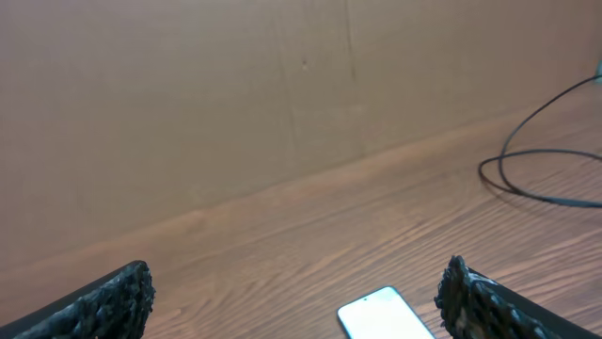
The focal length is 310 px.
How far would the fingers have to move in a straight line to touch the phone at [379, 316]? Reply in plain English.

Right now, the phone at [379, 316] is 28.1 centimeters from the gripper tips.

